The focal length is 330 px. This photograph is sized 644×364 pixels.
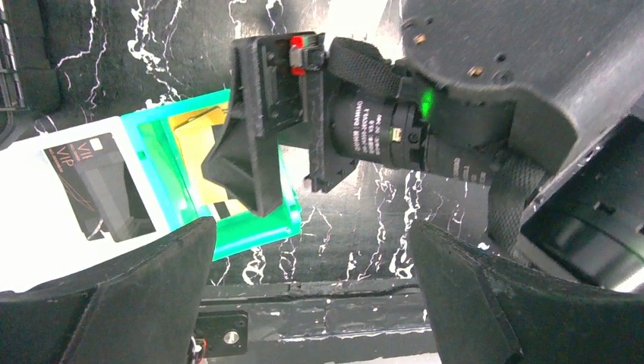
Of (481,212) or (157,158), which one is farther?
(481,212)

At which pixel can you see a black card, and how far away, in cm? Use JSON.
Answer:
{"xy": [92, 175], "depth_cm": 34.7}

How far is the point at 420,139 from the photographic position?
170 millimetres

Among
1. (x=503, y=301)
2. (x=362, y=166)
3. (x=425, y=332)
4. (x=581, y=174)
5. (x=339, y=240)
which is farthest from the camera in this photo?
(x=425, y=332)

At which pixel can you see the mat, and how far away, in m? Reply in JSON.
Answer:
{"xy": [357, 250], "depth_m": 0.453}

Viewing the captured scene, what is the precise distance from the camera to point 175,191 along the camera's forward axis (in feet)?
1.077

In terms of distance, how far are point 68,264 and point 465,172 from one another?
1.377ft

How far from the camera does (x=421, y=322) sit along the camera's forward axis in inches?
20.59

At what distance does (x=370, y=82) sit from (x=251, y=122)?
66 millimetres

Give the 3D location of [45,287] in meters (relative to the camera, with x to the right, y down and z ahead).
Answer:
(-0.060, 0.023, 0.072)

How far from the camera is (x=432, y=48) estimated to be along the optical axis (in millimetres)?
96

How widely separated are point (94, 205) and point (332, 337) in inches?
14.30

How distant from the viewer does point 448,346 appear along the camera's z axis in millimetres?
107

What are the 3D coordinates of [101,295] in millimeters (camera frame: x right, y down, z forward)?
(-47, 24, 71)

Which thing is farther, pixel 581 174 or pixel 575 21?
pixel 581 174

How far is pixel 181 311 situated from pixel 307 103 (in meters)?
0.125

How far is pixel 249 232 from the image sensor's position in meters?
0.370

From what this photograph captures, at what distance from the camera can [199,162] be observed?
0.354 meters

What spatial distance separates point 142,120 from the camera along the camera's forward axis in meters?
0.268
